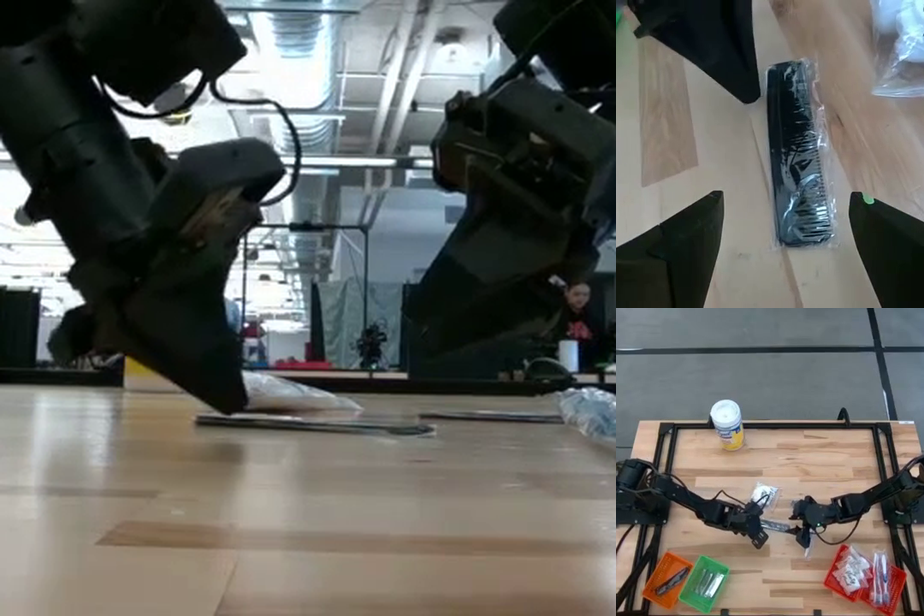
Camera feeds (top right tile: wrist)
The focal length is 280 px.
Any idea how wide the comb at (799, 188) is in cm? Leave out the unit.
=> 3.0
